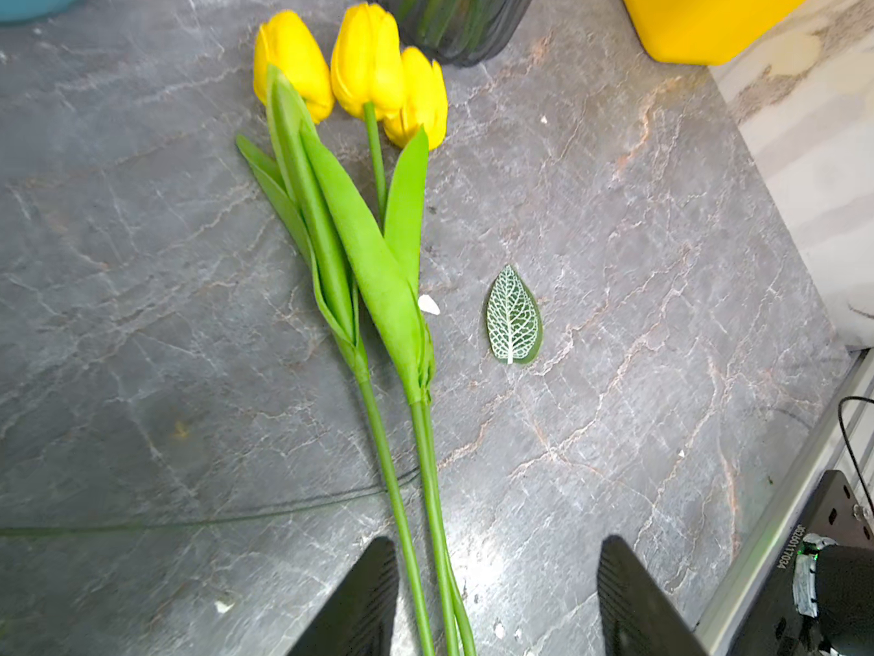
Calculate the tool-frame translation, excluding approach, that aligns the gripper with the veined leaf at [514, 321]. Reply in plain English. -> Aligning the claw with the veined leaf at [514, 321] in the gripper's own frame takes 1.2 centimeters to the right and 2.6 centimeters down.
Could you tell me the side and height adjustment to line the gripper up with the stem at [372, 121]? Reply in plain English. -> Lining the jaws up with the stem at [372, 121] requires a translation of 5.4 centimeters to the left and 7.2 centimeters up.
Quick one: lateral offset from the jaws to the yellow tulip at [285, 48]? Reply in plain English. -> Measured left/right from the fingertips, the yellow tulip at [285, 48] sits 8.7 centimeters to the left.
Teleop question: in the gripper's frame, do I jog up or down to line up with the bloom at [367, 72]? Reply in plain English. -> For pointing at the bloom at [367, 72], the required vertical shift in the tool frame is up.
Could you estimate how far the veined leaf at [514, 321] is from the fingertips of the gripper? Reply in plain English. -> The veined leaf at [514, 321] is located 15.6 centimeters from the end effector's fingertips.
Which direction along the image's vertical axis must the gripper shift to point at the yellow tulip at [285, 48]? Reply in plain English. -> As shown by the wrist cam, the gripper reaches the yellow tulip at [285, 48] in aim by moving up.
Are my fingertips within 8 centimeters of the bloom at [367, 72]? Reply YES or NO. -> NO
